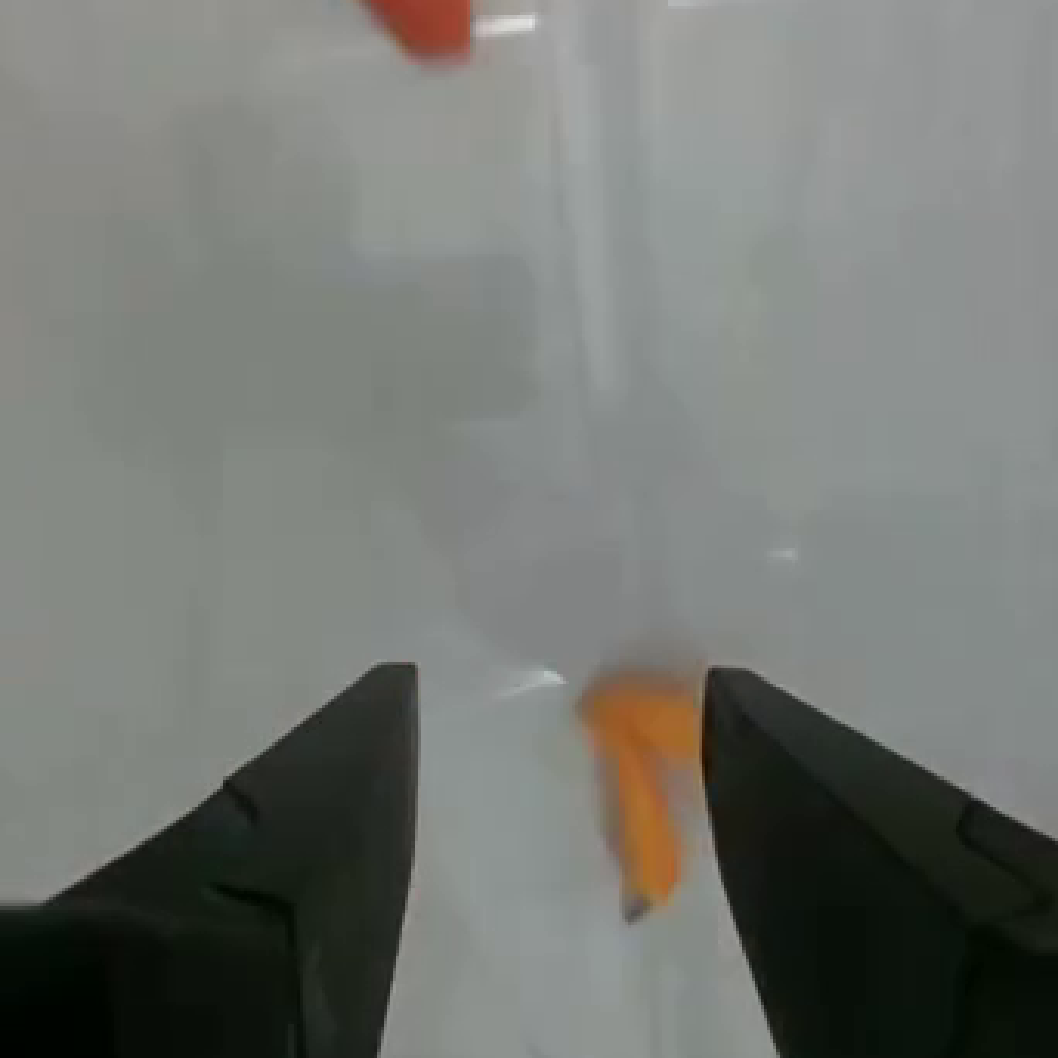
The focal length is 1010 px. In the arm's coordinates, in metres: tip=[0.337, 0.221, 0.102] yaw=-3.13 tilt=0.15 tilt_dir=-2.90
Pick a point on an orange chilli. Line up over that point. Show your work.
Orange chilli: at (641, 778)
Where the gripper would land: (455, 460)
Offset right in the picture ≈ 0.040 m
Offset up in the picture ≈ -0.073 m
Picture right, in the arm's axes = (cos(yaw), sin(yaw)) = (cos(-3.13), sin(-3.13)) = (-1.000, -0.012)
Picture up, in the arm's axes = (-sin(yaw), cos(yaw)) = (0.012, -1.000)
Move = offset right × picture right + offset up × picture up = 0.040 × (-1.000, -0.012) + (-0.073) × (0.012, -1.000) = (-0.041, 0.073) m
Target = tip + move = (0.337, 0.221) + (-0.041, 0.073) = (0.296, 0.294) m
Distance to move = √((-0.041)² + 0.073²) = 0.084 m
Lined up before moving (within 0.02 m)? 0.084 ≥ 0.02, so no
